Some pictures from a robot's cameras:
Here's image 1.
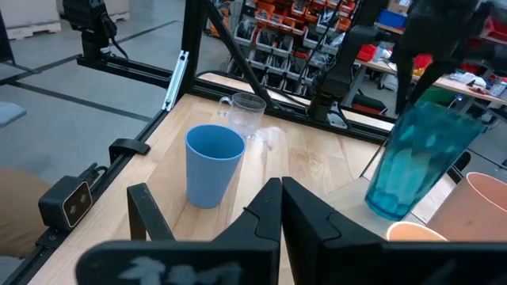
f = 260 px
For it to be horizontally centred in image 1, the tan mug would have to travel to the left.
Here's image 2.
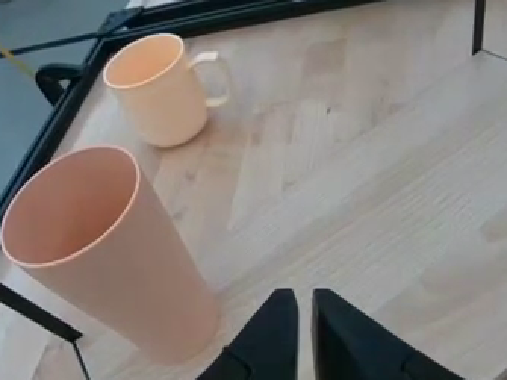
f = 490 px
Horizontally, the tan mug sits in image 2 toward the left.
